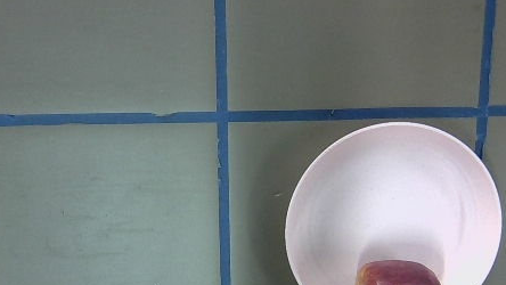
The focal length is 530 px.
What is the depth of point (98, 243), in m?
0.497
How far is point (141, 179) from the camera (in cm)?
48.6
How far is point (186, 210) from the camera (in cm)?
49.3
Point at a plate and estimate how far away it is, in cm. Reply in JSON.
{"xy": [398, 190], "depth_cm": 49.0}
